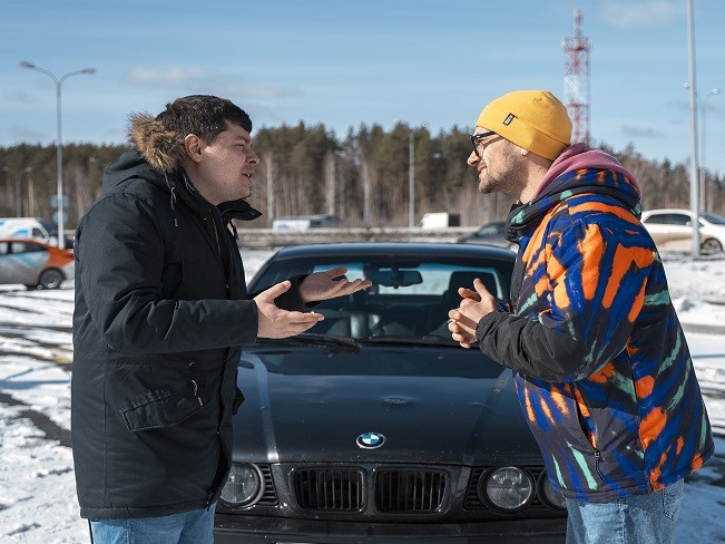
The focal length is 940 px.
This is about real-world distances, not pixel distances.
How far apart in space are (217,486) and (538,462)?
147cm

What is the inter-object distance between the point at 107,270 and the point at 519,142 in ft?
3.62

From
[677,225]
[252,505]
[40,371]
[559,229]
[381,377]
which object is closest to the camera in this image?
[559,229]

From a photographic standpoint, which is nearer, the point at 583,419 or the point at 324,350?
the point at 583,419

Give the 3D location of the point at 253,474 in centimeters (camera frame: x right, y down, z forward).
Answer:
(-41, 76, 355)

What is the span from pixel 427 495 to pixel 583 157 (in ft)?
5.32

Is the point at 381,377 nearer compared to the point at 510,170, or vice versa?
the point at 510,170

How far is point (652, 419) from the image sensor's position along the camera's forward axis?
7.24ft

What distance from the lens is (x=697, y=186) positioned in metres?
26.1

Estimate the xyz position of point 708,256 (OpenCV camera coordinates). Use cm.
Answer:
(944, -41, 2563)

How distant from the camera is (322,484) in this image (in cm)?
352

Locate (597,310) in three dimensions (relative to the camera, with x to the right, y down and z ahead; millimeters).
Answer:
(530, 87, 2124)

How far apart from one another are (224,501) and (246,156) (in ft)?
5.23

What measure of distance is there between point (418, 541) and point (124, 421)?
4.85ft

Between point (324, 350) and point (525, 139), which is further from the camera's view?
point (324, 350)

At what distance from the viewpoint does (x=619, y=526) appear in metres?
2.26

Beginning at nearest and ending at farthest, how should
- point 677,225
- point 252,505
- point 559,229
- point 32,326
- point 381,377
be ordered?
1. point 559,229
2. point 252,505
3. point 381,377
4. point 32,326
5. point 677,225

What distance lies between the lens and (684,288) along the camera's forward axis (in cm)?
2015

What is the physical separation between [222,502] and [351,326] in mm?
1731

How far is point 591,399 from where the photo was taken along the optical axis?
7.29 feet

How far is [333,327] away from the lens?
5.07m

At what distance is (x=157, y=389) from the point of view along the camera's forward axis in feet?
7.35

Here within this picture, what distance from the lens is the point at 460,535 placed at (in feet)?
11.0
